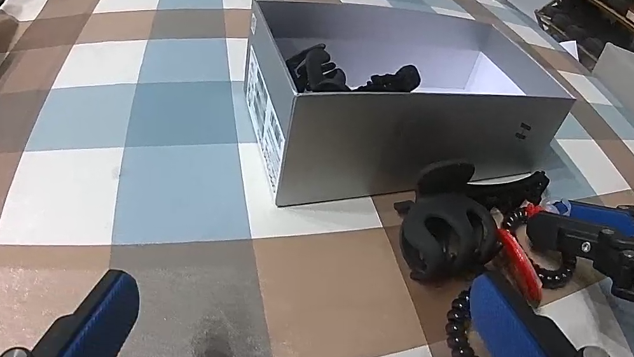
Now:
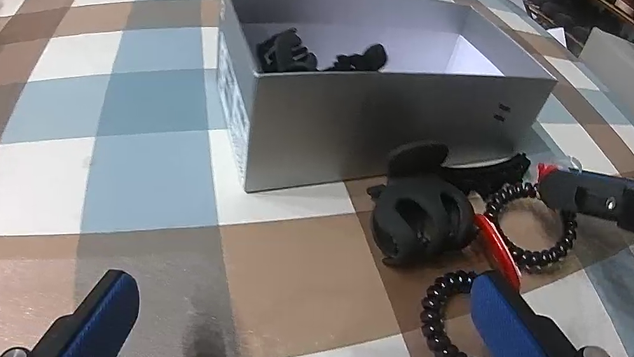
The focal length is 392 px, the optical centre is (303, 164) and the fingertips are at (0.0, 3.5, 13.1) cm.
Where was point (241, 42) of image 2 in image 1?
[277, 59]
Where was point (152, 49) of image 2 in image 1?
[177, 60]
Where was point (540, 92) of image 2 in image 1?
[559, 111]
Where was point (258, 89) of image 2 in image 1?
[296, 107]
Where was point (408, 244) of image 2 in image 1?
[435, 259]
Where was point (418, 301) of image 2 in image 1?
[443, 313]
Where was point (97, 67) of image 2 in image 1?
[122, 76]
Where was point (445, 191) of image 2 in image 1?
[471, 208]
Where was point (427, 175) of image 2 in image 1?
[454, 193]
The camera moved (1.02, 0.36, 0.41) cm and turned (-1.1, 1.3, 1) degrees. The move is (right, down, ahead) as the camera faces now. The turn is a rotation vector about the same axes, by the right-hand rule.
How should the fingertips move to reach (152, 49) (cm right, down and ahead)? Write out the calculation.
In image 1: (177, 60)
Lens distortion: too large to triangulate
Estimated depth: about 25.6 cm
Right of the camera: about -10.8 cm
Down from the camera: about -8.1 cm
From the fingertips = (right, down, depth) - fingertips = (-10.8, -8.1, 25.6) - (0.0, 3.5, 13.1) = (-10.8, -11.6, 12.5) cm
Between the fingers? no
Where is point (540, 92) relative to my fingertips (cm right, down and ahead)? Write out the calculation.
In image 1: (559, 111)
Lens distortion: too large to triangulate
Estimated depth: about 19.4 cm
Right of the camera: about 13.6 cm
Down from the camera: about -4.1 cm
From the fingertips = (right, down, depth) - fingertips = (13.6, -4.1, 19.4) - (0.0, 3.5, 13.1) = (13.6, -7.6, 6.3) cm
Between the fingers? no
